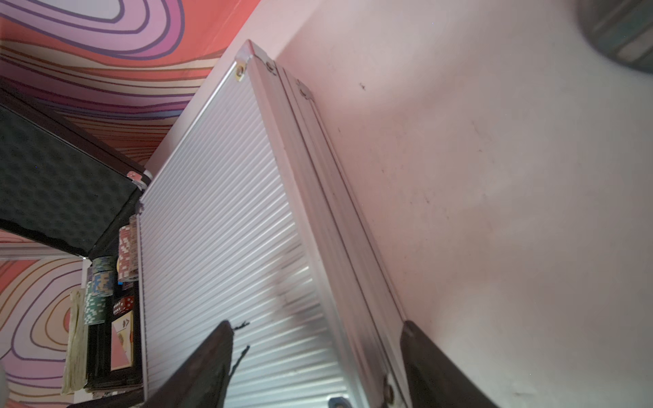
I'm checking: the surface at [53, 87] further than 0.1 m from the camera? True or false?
true
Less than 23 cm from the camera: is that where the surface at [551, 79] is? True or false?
true
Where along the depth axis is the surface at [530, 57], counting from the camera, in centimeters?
About 12 cm.
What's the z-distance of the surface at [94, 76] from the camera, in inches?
Around 13 in.
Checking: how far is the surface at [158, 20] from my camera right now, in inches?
Estimated at 11 in.
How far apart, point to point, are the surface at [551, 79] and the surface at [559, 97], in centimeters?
Around 1 cm, point to point.
